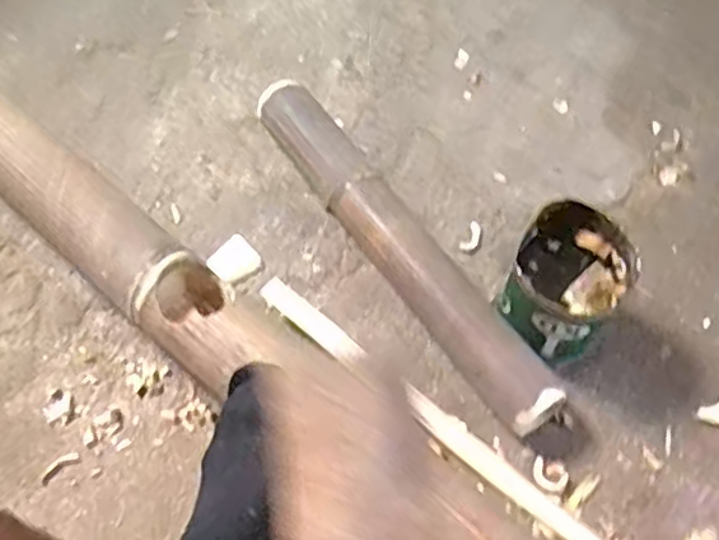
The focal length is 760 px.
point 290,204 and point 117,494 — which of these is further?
point 290,204

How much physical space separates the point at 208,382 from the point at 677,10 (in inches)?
26.77

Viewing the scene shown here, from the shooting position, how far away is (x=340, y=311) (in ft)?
2.367

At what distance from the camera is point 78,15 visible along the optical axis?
91.6cm

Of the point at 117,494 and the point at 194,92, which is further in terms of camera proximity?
the point at 194,92

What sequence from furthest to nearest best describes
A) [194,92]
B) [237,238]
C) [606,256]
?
1. [194,92]
2. [237,238]
3. [606,256]

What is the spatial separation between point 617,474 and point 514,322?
152 mm

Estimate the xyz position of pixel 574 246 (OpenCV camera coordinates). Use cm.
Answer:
(18.2, -2.0, 64.0)

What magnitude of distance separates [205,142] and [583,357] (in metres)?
0.451

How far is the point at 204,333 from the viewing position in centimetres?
60.5

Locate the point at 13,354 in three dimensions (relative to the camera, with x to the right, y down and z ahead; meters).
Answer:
(-0.325, 0.079, 0.710)

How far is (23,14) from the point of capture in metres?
0.916

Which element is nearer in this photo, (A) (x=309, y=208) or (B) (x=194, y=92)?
(A) (x=309, y=208)

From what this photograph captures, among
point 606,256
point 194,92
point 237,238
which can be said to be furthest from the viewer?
point 194,92

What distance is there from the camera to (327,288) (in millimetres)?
736

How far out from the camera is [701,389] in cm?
66.5

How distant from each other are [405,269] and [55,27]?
1.810ft

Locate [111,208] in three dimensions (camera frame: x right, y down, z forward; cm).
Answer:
(-21.9, -5.4, 66.6)

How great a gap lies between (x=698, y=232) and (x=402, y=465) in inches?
22.84

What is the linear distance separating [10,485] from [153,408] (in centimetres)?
13.2

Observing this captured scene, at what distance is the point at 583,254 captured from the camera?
639mm

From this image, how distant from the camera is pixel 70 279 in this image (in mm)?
739

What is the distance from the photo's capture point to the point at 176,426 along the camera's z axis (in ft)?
2.208
